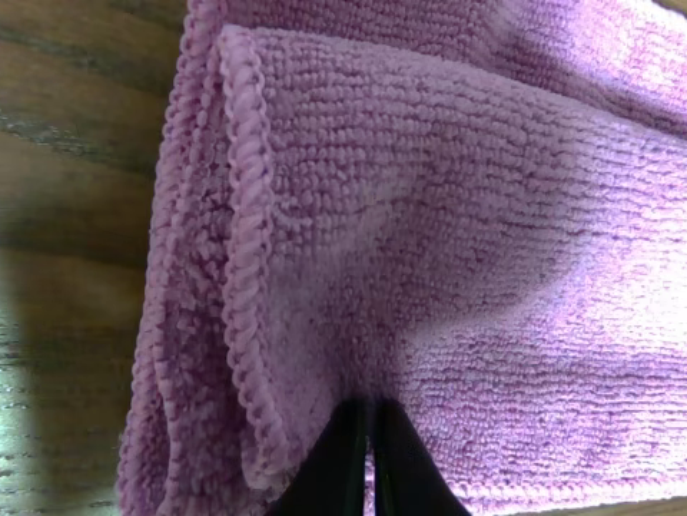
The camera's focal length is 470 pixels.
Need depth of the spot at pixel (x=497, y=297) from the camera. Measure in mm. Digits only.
99
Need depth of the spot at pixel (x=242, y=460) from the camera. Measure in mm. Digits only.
88
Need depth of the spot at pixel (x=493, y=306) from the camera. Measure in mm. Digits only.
99
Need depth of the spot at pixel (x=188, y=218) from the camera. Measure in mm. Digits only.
77
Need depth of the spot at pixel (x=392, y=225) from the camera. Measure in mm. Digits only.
91
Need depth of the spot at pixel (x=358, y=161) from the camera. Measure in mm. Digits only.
84
